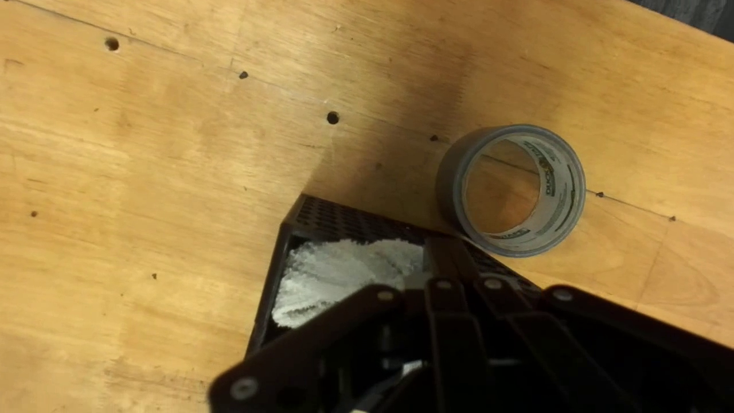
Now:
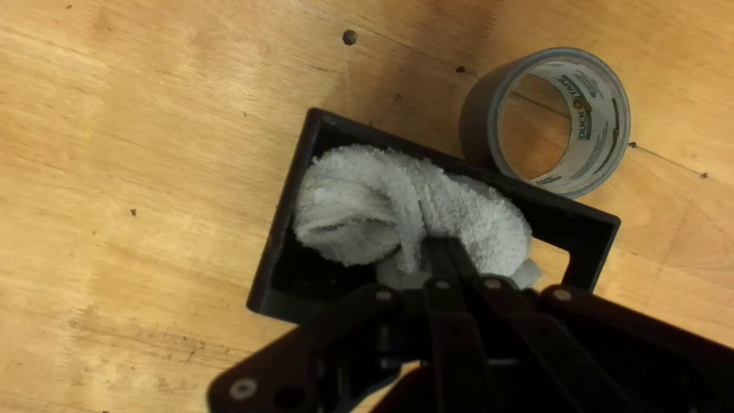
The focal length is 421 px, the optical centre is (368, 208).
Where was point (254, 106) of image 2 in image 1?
[252, 181]
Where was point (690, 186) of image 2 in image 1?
[659, 229]
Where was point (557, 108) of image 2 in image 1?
[526, 166]
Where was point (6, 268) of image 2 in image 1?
[51, 327]
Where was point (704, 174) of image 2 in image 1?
[672, 217]
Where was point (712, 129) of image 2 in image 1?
[677, 176]
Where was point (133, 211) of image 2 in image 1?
[154, 275]
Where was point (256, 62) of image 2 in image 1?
[253, 144]
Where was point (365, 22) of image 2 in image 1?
[345, 103]
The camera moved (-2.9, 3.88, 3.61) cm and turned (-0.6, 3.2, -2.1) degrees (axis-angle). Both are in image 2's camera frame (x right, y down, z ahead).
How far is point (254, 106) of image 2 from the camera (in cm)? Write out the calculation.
In image 1: (252, 181)
Lens distortion: small
Without the rotation = (252, 181) rotated by (0.6, -3.2, 2.1) degrees = (227, 171)
Shift in y = 171 - 106 = 65 px
Pixels from centre = 171 - 208 = -37 px
Depth = (focal length · move down - pixels from centre · move ahead) / shift = (421 · 3.88 - (-37) · 3.61) / 65 = (1633.48 - (-133.57)) / 65 = 1767.05 / 65 = 27.2 cm
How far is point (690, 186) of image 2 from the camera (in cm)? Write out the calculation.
In image 1: (659, 229)
Lens distortion: small
Without the rotation = (659, 229) rotated by (0.6, -3.2, 2.1) degrees = (625, 234)
Shift in x = 625 - 690 = -65 px
Pixels from centre = 625 - 368 = 257 px
Depth = (focal length · move right - pixels from centre · move ahead) / shift = (421 · (-2.9) - 257 · 3.61) / (-65) = (-1220.9 - 927.77) / (-65) = -2148.67 / (-65) = 33.1 cm
